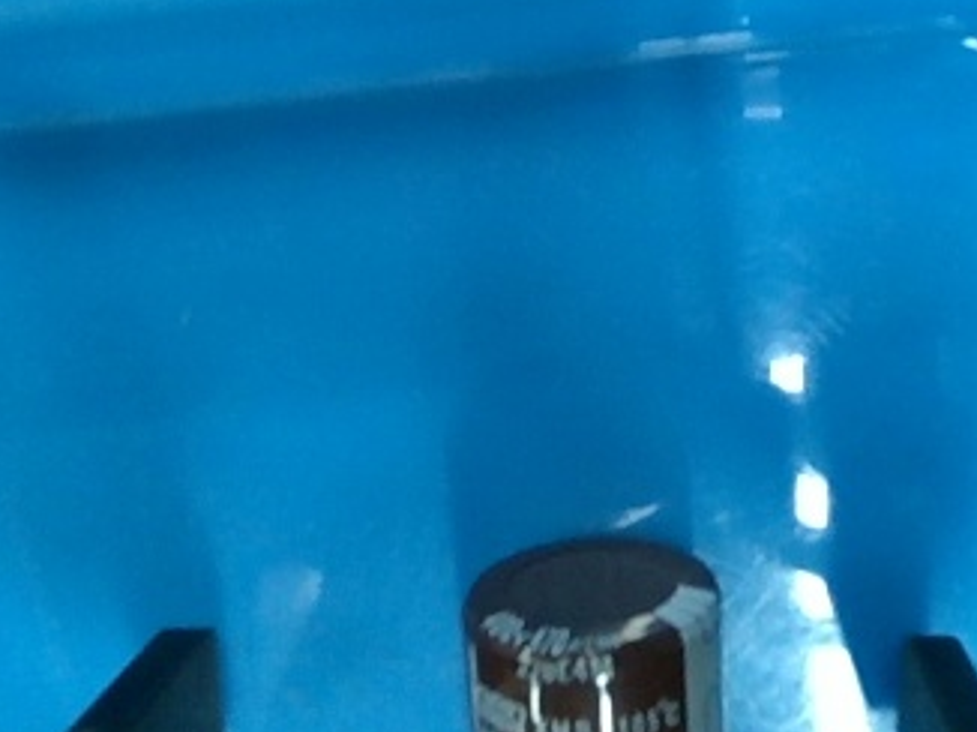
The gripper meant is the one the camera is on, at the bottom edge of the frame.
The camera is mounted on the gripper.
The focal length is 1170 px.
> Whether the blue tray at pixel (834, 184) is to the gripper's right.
yes
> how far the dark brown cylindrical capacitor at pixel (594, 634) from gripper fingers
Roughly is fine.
2 in
